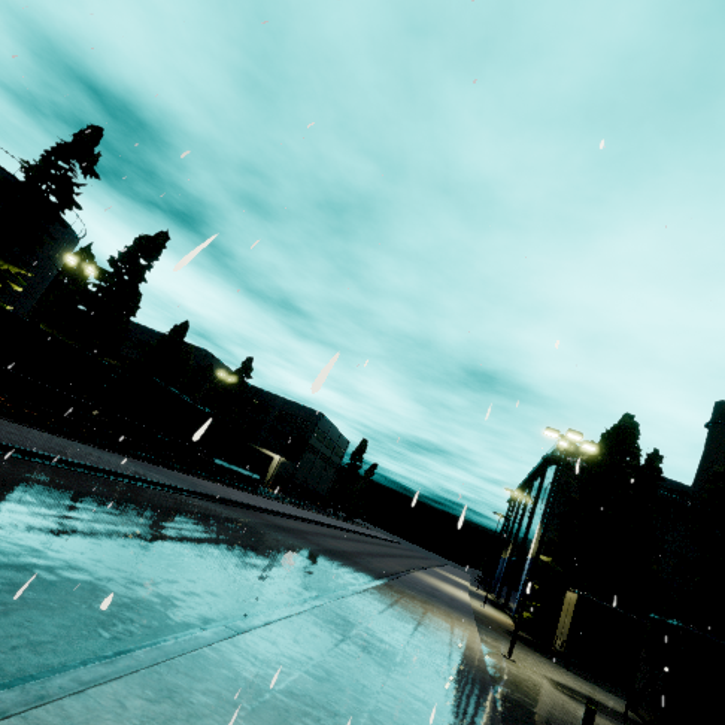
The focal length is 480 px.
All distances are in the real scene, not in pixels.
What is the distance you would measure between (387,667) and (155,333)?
77.8 m

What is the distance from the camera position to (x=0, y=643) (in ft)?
19.2

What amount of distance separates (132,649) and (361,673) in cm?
464

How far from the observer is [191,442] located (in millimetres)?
38278

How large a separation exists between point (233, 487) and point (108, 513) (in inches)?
1319

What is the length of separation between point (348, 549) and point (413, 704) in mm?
30729

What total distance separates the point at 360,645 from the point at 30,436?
17.0m

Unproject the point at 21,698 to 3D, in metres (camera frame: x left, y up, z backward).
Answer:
(3.10, -3.06, -4.59)

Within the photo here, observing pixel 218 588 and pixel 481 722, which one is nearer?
pixel 481 722

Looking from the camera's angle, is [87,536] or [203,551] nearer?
[87,536]

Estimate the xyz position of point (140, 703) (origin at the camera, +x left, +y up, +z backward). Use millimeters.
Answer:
(2376, -3672, -5393)

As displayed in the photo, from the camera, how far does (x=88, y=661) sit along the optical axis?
616 centimetres

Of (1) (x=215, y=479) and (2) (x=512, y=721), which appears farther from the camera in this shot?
(1) (x=215, y=479)

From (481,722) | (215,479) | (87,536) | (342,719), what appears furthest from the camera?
(215,479)

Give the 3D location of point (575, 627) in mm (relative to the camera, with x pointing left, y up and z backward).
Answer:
(-8304, -10332, -18826)

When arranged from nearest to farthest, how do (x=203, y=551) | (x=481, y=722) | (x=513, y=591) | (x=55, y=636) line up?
(x=55, y=636) < (x=481, y=722) < (x=203, y=551) < (x=513, y=591)

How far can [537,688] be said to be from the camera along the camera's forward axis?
55.6 feet

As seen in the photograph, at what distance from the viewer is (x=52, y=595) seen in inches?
302

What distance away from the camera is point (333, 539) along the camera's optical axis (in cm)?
4212

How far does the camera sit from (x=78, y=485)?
16634 millimetres

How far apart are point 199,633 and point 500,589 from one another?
5943 cm

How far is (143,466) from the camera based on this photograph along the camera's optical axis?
95.3 feet

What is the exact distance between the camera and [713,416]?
50.0 m
